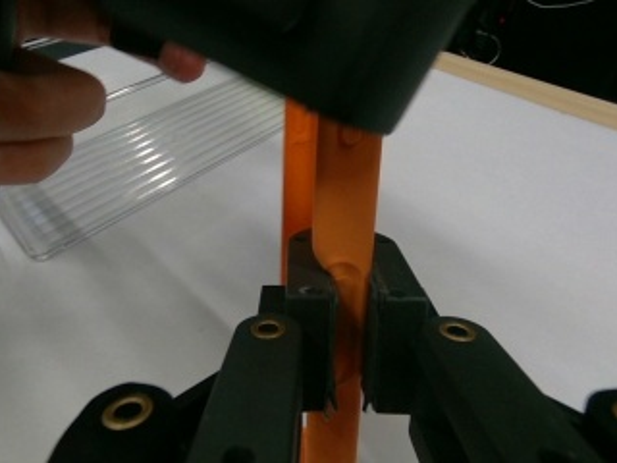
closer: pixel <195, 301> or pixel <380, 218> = pixel <195, 301>
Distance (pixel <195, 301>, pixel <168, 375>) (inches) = 1.6
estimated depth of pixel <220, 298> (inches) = 8.4
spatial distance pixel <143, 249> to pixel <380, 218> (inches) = 5.5
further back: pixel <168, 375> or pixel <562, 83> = pixel <562, 83>
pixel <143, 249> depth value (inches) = 9.3
